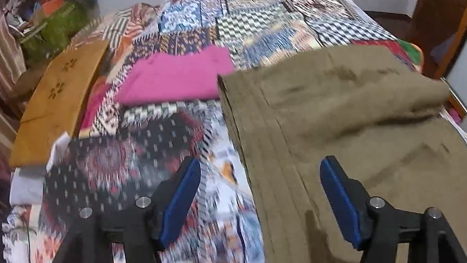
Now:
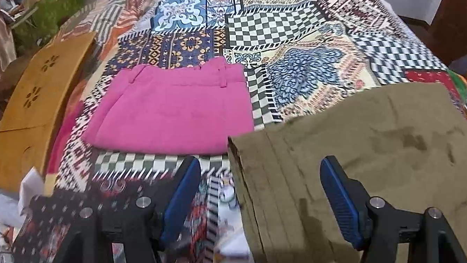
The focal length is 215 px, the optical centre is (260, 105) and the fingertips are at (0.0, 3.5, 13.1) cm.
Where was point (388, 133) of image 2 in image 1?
[327, 72]
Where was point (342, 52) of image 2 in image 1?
[296, 30]
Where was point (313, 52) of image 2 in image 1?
[277, 33]
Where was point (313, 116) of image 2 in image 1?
[270, 64]
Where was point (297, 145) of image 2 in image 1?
[260, 78]
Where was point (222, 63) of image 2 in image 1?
[214, 48]
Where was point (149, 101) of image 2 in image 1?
[163, 73]
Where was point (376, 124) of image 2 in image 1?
[317, 67]
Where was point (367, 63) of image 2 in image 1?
[315, 36]
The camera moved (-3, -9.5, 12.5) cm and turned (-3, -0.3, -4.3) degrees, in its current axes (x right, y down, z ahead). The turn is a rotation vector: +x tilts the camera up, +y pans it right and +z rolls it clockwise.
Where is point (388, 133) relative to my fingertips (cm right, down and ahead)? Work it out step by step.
Same point in image 1: (327, 72)
Lens distortion: too large to triangulate
Estimated depth ≈ 20.2 cm
Right of the camera ≈ 13.9 cm
Down from the camera ≈ 3.1 cm
From the fingertips = (right, down, depth) − fingertips = (13.9, 3.1, 20.2) − (0.0, 3.5, 13.1) = (13.9, -0.4, 7.1) cm
Is that point where the fingertips would close? no
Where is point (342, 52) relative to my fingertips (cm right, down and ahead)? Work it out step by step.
Same point in image 1: (296, 30)
Lens distortion: too large to triangulate
Estimated depth ≈ 29.2 cm
Right of the camera ≈ 11.9 cm
Down from the camera ≈ -7.8 cm
From the fingertips = (right, down, depth) − fingertips = (11.9, -7.8, 29.2) − (0.0, 3.5, 13.1) = (11.9, -11.3, 16.1) cm
Is that point where the fingertips would close? no
